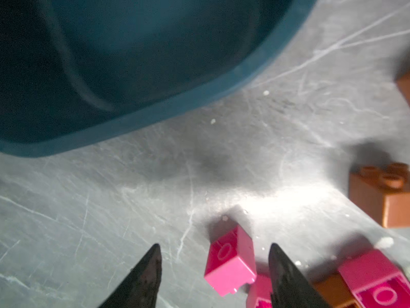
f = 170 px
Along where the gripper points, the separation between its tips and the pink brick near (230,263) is 7 millimetres.
